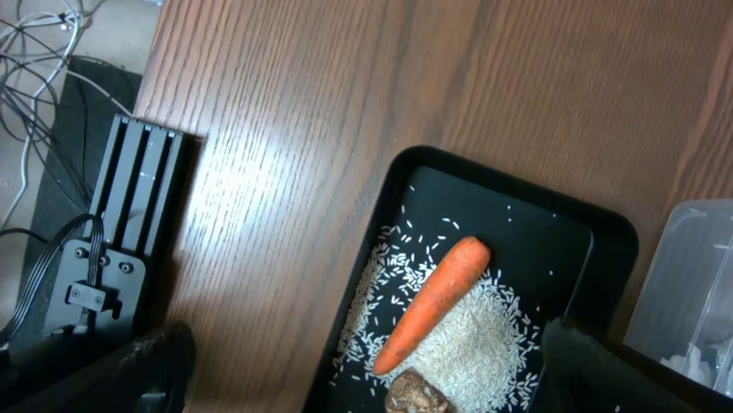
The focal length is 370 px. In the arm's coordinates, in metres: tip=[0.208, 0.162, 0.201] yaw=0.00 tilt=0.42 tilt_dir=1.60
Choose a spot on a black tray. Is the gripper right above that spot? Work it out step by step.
Black tray: pixel (564, 247)
Where the gripper would land: (371, 241)
Error right in the picture ≈ 0.155 m
Error up in the picture ≈ -0.004 m
Picture right, in the arm's axes = (cos(yaw), sin(yaw)) = (cos(0.00), sin(0.00)) = (1.000, 0.000)
Picture up, in the arm's axes = (-sin(yaw), cos(yaw)) = (0.000, 1.000)
Move = error right * picture right + error up * picture up = 0.155 * (1.000, 0.000) + (-0.004) * (0.000, 1.000) = (0.155, -0.004) m
New position = tip + move = (0.208, 0.162) + (0.155, -0.004) = (0.363, 0.158) m
Length of the move = sqrt(0.155^2 + (-0.004)^2) = 0.155 m
Lined up (within 0.02 m)? 0.155 >= 0.02, so no
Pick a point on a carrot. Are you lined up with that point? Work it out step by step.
Carrot: pixel (456, 274)
Where the gripper would land: (371, 241)
Error right in the picture ≈ 0.064 m
Error up in the picture ≈ -0.022 m
Picture right, in the arm's axes = (cos(yaw), sin(yaw)) = (cos(0.00), sin(0.00)) = (1.000, 0.000)
Picture up, in the arm's axes = (-sin(yaw), cos(yaw)) = (0.000, 1.000)
Move = error right * picture right + error up * picture up = 0.064 * (1.000, 0.000) + (-0.022) * (0.000, 1.000) = (0.064, -0.022) m
New position = tip + move = (0.208, 0.162) + (0.064, -0.022) = (0.272, 0.140) m
Length of the move = sqrt(0.064^2 + (-0.022)^2) = 0.068 m
Lined up (within 0.02 m)? 0.068 >= 0.02, so no
